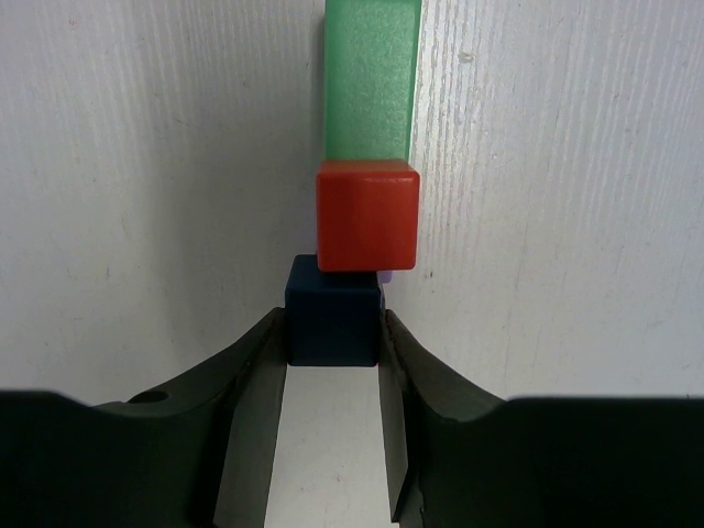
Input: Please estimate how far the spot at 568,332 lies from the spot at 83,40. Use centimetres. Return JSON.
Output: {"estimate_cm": 24.1}
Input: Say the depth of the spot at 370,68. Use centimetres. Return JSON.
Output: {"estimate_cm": 13.9}
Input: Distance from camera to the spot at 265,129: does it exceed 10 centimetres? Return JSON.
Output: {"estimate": true}
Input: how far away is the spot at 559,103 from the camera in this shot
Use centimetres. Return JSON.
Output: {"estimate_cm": 17.0}
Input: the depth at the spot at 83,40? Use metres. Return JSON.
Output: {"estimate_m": 0.158}
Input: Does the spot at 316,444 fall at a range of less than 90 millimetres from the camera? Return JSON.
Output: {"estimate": false}
